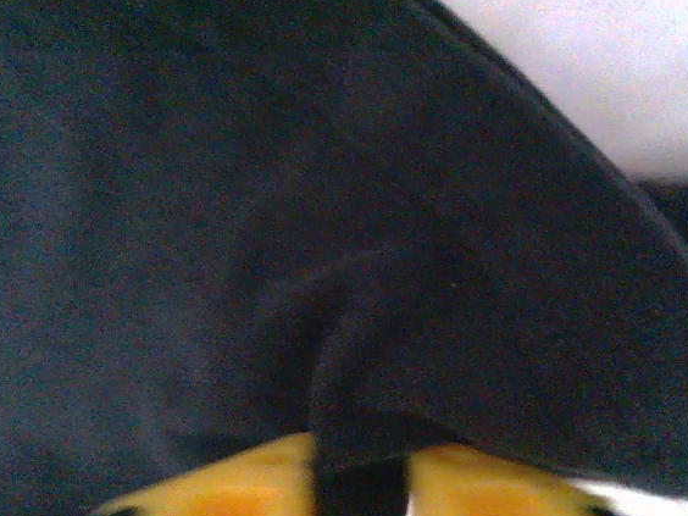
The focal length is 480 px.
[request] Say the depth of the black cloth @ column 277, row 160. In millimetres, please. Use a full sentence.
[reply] The black cloth @ column 277, row 160 has a depth from the camera of 84 millimetres.
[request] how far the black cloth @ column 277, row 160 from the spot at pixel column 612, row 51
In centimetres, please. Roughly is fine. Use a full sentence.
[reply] The distance of the black cloth @ column 277, row 160 from the spot at pixel column 612, row 51 is about 5 centimetres.
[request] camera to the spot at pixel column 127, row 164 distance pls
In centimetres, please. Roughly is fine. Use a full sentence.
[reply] Measured from the camera, the spot at pixel column 127, row 164 is 10 centimetres away.
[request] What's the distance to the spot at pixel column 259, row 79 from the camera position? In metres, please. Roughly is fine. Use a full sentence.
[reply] From the lens, the spot at pixel column 259, row 79 is about 0.08 metres away.
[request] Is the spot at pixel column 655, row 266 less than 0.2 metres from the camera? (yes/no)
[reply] Yes
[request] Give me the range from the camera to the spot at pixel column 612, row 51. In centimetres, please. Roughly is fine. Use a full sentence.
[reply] The z-distance from the camera to the spot at pixel column 612, row 51 is 7 centimetres.
